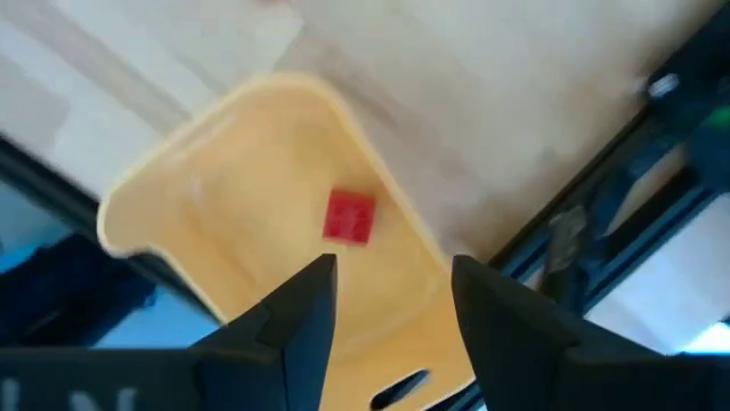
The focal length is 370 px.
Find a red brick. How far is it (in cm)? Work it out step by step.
Location: (347, 217)
Endpoints: (345, 241), (354, 191)
Apparent span = √((354 - 345)² + (241 - 191)²) = 51 px
Actual span ≈ 3.4 cm
Distance = focal length · actual span / apparent span = 370 · 3.4 / 51 = 24.7 cm
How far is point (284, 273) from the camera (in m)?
0.279
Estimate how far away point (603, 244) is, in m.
0.232
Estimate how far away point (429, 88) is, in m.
0.248
